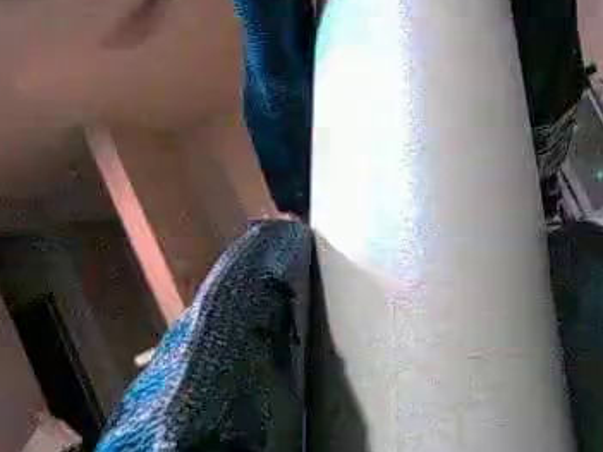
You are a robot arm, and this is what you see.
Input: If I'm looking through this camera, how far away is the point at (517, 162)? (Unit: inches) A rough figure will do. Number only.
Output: 4
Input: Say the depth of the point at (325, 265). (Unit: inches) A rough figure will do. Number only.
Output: 4
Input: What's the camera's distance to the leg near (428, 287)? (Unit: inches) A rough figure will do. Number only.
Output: 3
